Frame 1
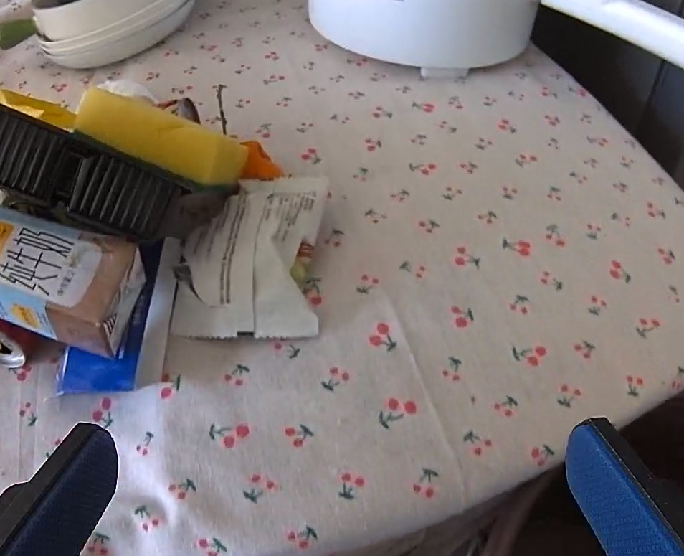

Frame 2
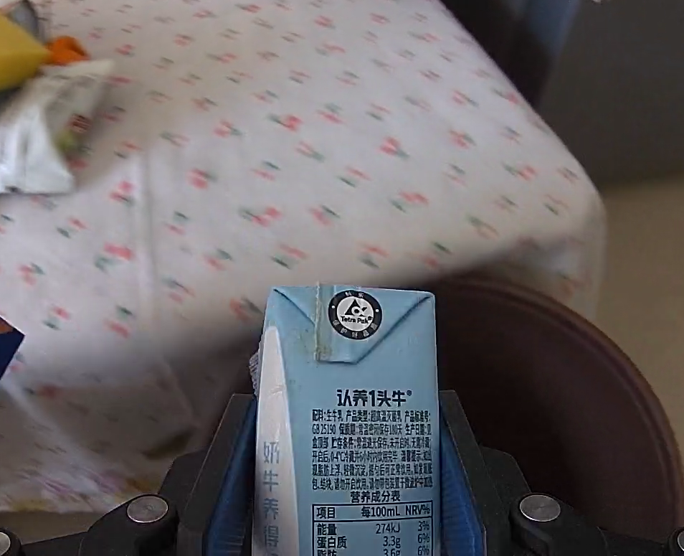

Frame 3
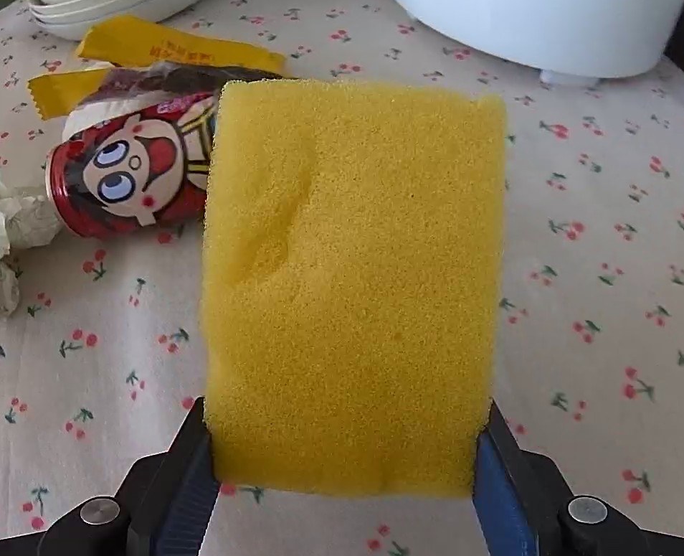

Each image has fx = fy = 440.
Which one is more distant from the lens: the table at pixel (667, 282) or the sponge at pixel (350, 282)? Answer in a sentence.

Of the table at pixel (667, 282) and the sponge at pixel (350, 282), the more distant from the viewpoint is the table.

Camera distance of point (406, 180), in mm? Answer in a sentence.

Point (406, 180) is at a depth of 100 millimetres.

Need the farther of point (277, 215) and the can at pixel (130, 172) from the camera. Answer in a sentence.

Looking at point (277, 215) and the can at pixel (130, 172), the one further back is the can at pixel (130, 172).

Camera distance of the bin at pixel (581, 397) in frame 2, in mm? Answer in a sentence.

The bin at pixel (581, 397) in frame 2 has a depth from the camera of 256 millimetres.

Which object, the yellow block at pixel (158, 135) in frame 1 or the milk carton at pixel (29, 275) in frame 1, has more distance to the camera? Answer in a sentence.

Seen from the camera, of the yellow block at pixel (158, 135) in frame 1 and the milk carton at pixel (29, 275) in frame 1 the further one is the yellow block.

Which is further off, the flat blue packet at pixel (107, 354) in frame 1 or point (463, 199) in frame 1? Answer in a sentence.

For the flat blue packet at pixel (107, 354) in frame 1 versus point (463, 199) in frame 1, the deeper object is point (463, 199) in frame 1.

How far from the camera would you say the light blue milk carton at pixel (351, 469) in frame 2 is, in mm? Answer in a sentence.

In camera coordinates, the light blue milk carton at pixel (351, 469) in frame 2 has a depth of 94 millimetres.

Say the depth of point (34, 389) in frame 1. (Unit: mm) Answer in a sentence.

From where the picture was taken, point (34, 389) in frame 1 is about 244 millimetres away.

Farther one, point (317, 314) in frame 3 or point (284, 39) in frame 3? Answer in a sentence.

Seen from the camera, of point (317, 314) in frame 3 and point (284, 39) in frame 3 the further one is point (284, 39) in frame 3.

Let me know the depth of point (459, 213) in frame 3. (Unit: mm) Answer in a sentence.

The distance from the camera to point (459, 213) in frame 3 is 100 millimetres.

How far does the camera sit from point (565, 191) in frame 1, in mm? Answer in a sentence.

Relative to the camera, point (565, 191) in frame 1 sits at a depth of 295 millimetres.

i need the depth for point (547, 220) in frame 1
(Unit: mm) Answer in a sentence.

Point (547, 220) in frame 1 appears at a camera distance of 279 millimetres.

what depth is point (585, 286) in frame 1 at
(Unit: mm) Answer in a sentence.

In camera coordinates, point (585, 286) in frame 1 has a depth of 252 millimetres.

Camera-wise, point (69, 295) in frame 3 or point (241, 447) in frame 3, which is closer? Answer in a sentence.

The nearer to the camera, of point (69, 295) in frame 3 and point (241, 447) in frame 3, is point (241, 447) in frame 3.

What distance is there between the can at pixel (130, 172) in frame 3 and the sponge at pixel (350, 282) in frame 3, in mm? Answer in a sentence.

The 3D distance between the can at pixel (130, 172) in frame 3 and the sponge at pixel (350, 282) in frame 3 comes to 118 millimetres.

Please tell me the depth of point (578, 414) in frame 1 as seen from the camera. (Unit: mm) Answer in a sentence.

The camera is separated from point (578, 414) in frame 1 by 212 millimetres.

